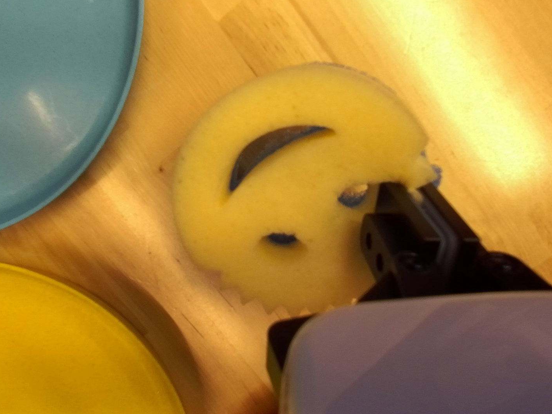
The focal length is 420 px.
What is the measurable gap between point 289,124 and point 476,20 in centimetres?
13.4

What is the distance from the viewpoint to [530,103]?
0.22 metres

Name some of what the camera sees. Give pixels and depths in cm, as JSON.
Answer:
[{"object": "yellow sponge", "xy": [301, 206], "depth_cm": 15.7}]

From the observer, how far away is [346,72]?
0.460ft

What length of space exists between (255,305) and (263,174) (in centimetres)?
11.3

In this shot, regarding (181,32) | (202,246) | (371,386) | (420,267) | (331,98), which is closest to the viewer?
(371,386)

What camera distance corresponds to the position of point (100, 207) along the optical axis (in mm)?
227

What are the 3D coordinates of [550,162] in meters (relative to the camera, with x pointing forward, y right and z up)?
(0.230, 0.142, 0.023)

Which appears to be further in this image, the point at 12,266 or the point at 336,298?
the point at 12,266

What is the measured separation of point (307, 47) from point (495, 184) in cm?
12.3

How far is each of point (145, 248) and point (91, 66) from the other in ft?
0.34

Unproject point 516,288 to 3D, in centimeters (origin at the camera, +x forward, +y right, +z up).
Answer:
(10.7, 5.9, -2.0)

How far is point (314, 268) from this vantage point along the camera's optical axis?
0.17 metres

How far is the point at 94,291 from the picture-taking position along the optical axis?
236mm

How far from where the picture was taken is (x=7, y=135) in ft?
0.71

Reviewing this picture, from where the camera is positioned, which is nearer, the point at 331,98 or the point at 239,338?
the point at 331,98

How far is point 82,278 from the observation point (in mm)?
234

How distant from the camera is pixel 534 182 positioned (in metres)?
0.23
